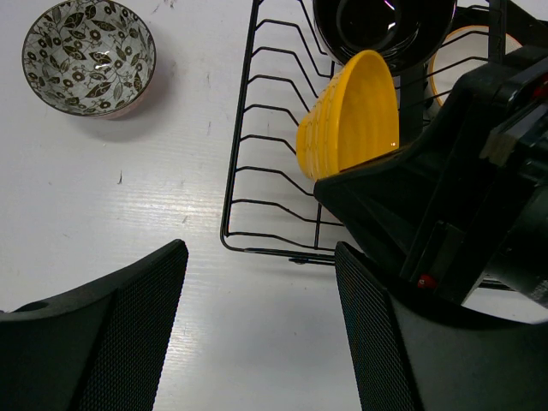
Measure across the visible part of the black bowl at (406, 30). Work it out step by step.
Real size ≈ 9.9 cm
Edges: (320, 37), (443, 37)
Size in pixels = 443 − 320 = 123 px
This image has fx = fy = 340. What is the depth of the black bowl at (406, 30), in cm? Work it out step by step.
Depth = focal length × real size ÷ size in pixels = 340 × 9.9 ÷ 123 = 27.4 cm
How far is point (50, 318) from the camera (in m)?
0.063
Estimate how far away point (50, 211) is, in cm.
33.7
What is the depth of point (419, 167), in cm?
13.4
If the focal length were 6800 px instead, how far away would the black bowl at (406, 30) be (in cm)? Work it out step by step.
Depth = focal length × real size ÷ size in pixels = 6800 × 9.9 ÷ 123 = 547.3 cm
